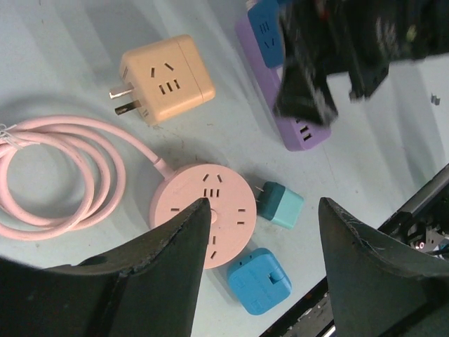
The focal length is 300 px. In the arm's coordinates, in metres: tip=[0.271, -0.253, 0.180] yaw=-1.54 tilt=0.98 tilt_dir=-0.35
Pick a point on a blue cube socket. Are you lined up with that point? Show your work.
Blue cube socket: at (259, 282)
Spot straight below the gripper: (188, 188)
Error right in the image ~ 0.078 m
Error up in the image ~ -0.104 m
Image right, in the arm's axes = (cos(yaw), sin(yaw)) = (cos(-1.54), sin(-1.54)) = (0.031, -1.000)
Image up, in the arm's axes = (-sin(yaw), cos(yaw)) = (1.000, 0.031)
Move = error right * image right + error up * image up = 0.078 * (0.031, -1.000) + (-0.104) * (1.000, 0.031) = (-0.102, -0.081) m
Target = tip + move = (0.271, -0.253) + (-0.102, -0.081) = (0.169, -0.334) m
Length of the move = sqrt((-0.102)**2 + (-0.081)**2) = 0.130 m
Lined up (within 0.02 m)? 0.130 >= 0.02, so no
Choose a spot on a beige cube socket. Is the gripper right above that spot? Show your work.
Beige cube socket: at (166, 78)
Spot straight below the gripper: (188, 188)
Error right in the image ~ -0.025 m
Error up in the image ~ 0.089 m
Image right, in the arm's axes = (cos(yaw), sin(yaw)) = (cos(-1.54), sin(-1.54)) = (0.031, -1.000)
Image up, in the arm's axes = (-sin(yaw), cos(yaw)) = (1.000, 0.031)
Move = error right * image right + error up * image up = -0.025 * (0.031, -1.000) + 0.089 * (1.000, 0.031) = (0.088, 0.028) m
Target = tip + move = (0.271, -0.253) + (0.088, 0.028) = (0.359, -0.225) m
Length of the move = sqrt(0.088**2 + 0.028**2) = 0.092 m
Lined up (within 0.02 m)? 0.092 >= 0.02, so no
